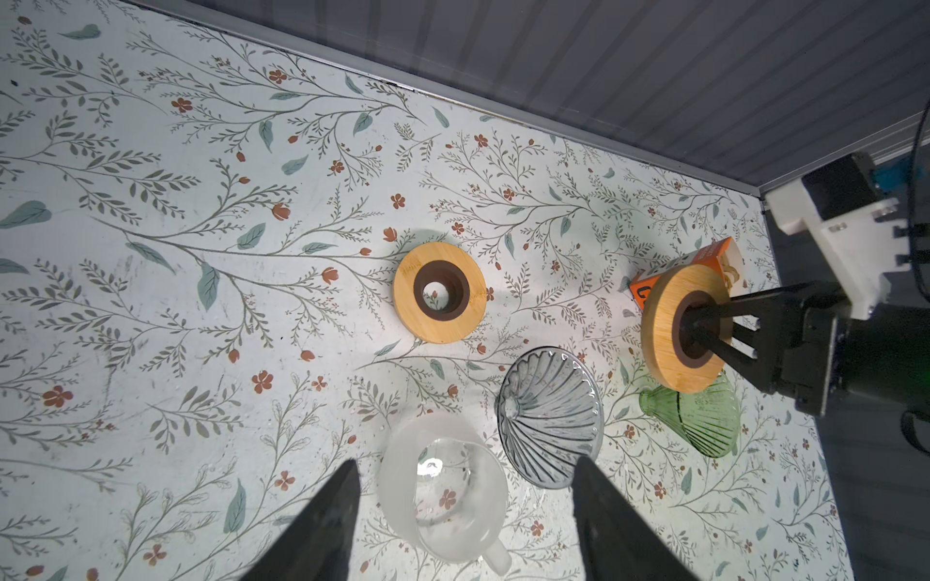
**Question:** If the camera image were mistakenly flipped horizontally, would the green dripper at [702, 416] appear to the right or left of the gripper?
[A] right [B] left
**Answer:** B

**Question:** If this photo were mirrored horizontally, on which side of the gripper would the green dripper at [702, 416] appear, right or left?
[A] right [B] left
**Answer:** B

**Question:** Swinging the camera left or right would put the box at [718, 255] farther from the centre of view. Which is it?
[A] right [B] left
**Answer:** B

